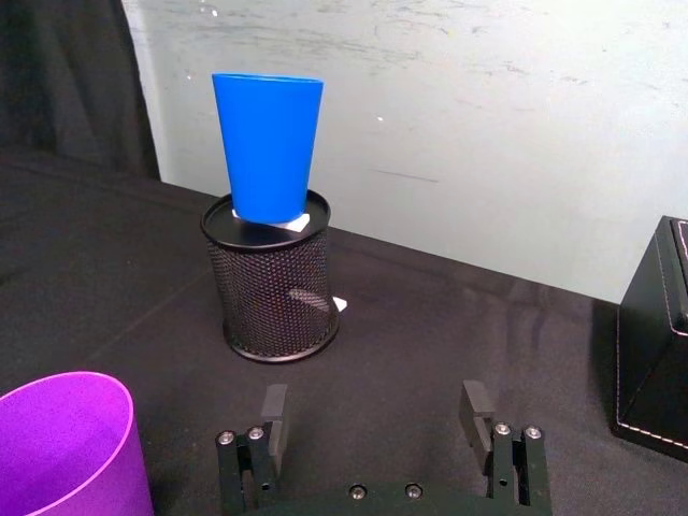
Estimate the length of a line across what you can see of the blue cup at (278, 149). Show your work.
True size ≈ 4.8 cm
Edges: (223, 146), (311, 152)
Size in pixels = √((311 - 223)² + (152 - 146)²) = 88 px
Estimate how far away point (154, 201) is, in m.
0.52
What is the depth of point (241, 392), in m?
0.27
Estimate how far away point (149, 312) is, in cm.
33.8
